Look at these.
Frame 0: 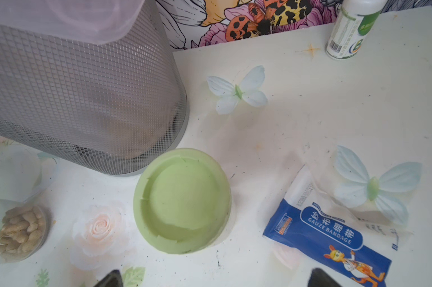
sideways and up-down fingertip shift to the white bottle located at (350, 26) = right by 19 cm, then up by 14 cm
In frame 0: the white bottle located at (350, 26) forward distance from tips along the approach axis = 27 cm
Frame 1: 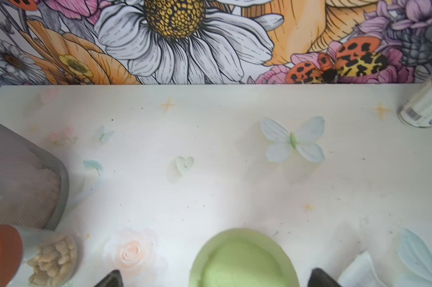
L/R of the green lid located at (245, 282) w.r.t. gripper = right
